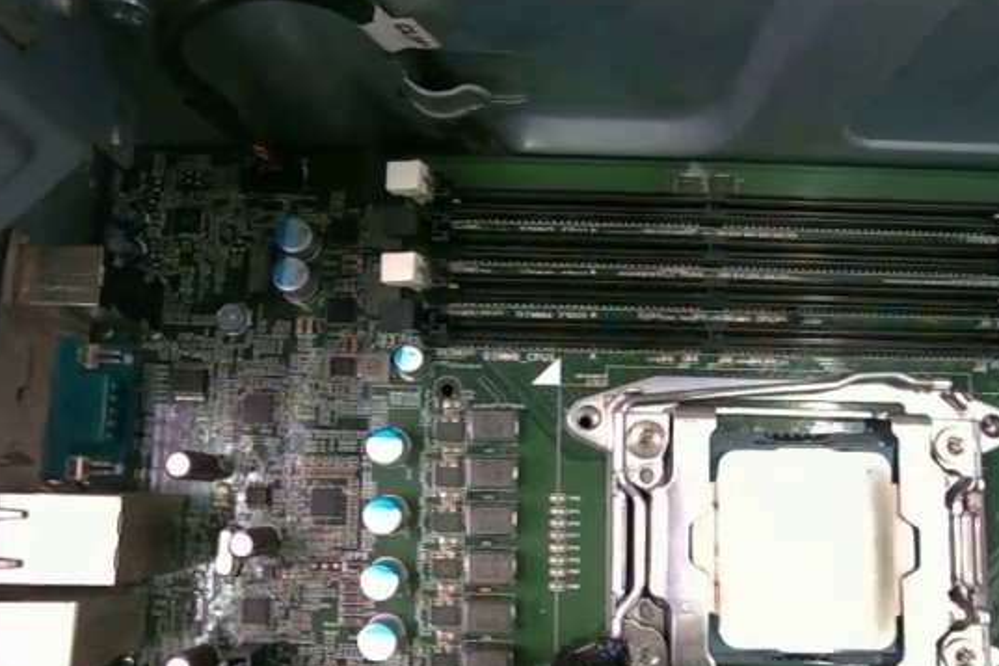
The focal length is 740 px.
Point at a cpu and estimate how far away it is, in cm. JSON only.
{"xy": [800, 549], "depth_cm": 16.0}
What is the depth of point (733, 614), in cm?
15.9
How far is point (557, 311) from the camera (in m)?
0.17
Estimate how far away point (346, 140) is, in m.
0.17
